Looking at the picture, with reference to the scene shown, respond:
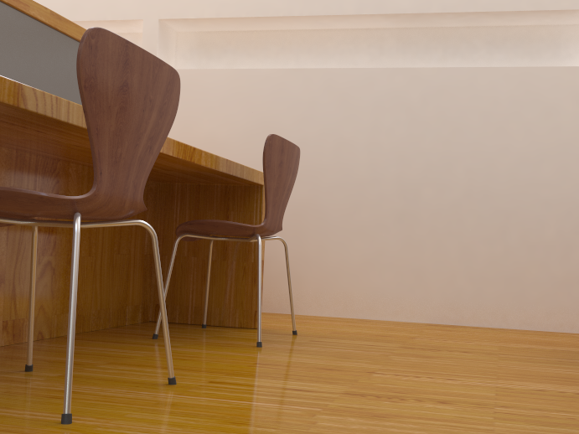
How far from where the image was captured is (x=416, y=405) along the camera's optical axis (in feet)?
4.99

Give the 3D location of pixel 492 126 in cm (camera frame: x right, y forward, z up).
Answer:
(94, 341, 42)

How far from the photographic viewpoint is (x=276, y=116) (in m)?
3.71

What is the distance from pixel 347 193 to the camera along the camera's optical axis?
3583mm

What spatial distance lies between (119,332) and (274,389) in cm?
111

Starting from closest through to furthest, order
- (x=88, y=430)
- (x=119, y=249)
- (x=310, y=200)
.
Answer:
1. (x=88, y=430)
2. (x=119, y=249)
3. (x=310, y=200)

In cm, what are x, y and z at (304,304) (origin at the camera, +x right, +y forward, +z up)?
(7, 361, -43)

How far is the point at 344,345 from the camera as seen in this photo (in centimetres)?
247

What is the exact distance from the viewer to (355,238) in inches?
140

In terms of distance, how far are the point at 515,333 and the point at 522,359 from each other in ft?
2.88

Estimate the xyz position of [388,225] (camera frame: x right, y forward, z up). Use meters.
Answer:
(0.47, 3.52, -0.04)

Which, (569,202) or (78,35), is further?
(569,202)

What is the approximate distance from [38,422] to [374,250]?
7.92 feet

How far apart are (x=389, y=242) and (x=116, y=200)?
7.18 feet

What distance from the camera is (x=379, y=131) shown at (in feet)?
11.7

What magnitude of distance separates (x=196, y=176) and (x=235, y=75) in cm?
124

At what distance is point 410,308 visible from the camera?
136 inches

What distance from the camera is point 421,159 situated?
3492mm

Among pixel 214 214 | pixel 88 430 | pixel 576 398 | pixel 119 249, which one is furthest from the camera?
pixel 214 214

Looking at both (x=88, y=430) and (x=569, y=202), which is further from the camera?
(x=569, y=202)

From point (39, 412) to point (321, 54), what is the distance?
2877 millimetres

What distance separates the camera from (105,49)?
136 centimetres

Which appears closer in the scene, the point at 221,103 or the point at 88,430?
the point at 88,430
